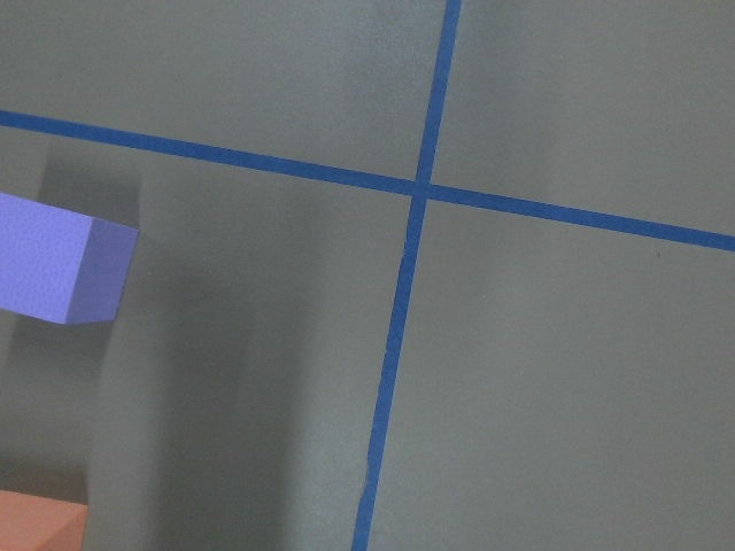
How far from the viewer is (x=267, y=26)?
35.3cm

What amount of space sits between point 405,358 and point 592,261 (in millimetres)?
140

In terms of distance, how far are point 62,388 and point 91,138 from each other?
165mm

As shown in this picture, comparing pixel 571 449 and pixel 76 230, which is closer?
pixel 76 230

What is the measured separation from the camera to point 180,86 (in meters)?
0.351

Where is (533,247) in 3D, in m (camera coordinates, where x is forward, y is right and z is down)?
(0.352, 0.110, -0.017)

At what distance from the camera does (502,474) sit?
0.348 metres

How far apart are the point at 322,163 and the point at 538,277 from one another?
6.38 inches

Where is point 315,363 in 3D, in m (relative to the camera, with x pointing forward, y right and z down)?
(0.347, -0.034, 0.059)

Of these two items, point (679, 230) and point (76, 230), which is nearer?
point (76, 230)

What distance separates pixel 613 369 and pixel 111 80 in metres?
0.383

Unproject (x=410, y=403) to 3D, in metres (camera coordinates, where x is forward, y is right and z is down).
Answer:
(0.348, 0.028, 0.085)

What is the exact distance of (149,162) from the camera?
0.349m

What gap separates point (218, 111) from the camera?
35.1 centimetres

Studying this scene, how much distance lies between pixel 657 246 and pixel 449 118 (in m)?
0.163

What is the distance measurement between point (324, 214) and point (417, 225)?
0.062 m

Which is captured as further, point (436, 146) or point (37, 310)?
point (436, 146)

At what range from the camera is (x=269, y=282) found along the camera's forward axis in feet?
1.143

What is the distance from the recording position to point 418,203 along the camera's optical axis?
1.155ft

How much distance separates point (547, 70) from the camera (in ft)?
1.169

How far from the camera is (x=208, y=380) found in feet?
1.133
